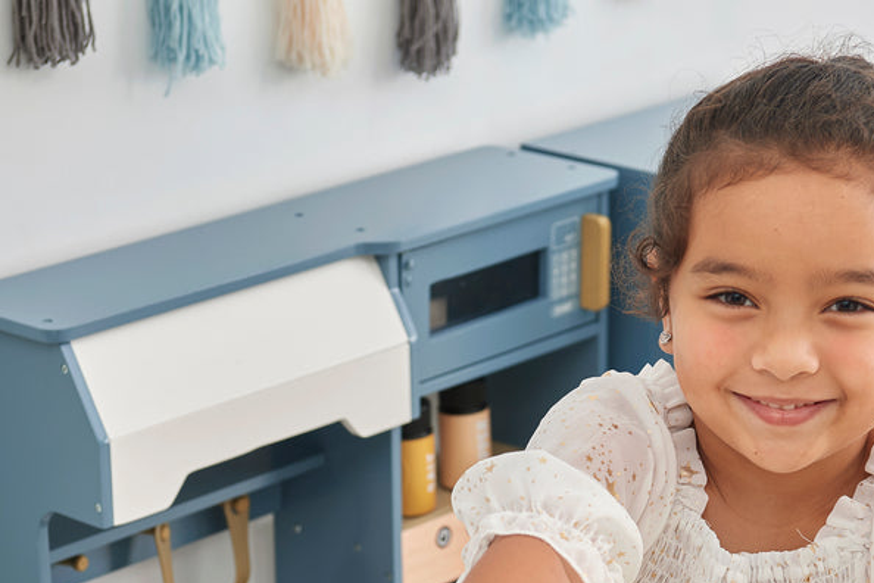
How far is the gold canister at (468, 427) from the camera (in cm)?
313.5
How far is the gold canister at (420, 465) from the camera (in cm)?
308.3
